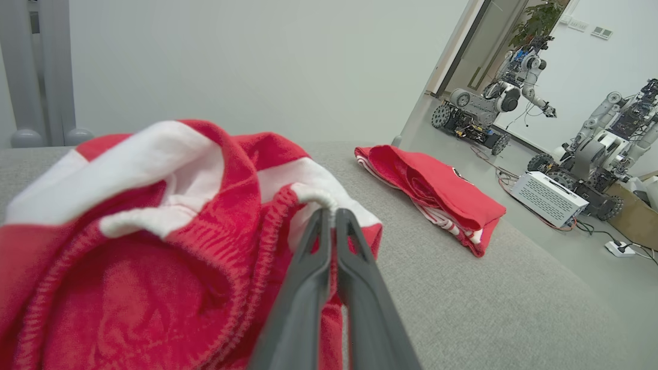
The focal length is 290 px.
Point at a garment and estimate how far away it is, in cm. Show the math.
Position in the image: (452, 203)
Endpoints: (380, 145), (492, 233)
Apparent size = √((492 - 380)² + (233 - 145)²) = 142 px
Actual size ≈ 18.1 cm
Depth = focal length × actual size / apparent size = 290 × 18.1 / 142 = 37.0 cm
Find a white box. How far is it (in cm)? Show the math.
Position in the image: (538, 191)
Endpoints: (538, 214), (558, 183)
Apparent size = √((558 - 538)² + (214 - 183)²) = 37 px
Actual size ≈ 19.9 cm
Depth = focal length × actual size / apparent size = 290 × 19.9 / 37 = 156.0 cm
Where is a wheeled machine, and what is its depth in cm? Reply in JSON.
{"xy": [466, 113], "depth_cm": 255.8}
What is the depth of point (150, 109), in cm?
53.2
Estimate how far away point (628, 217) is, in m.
1.914
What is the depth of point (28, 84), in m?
0.407
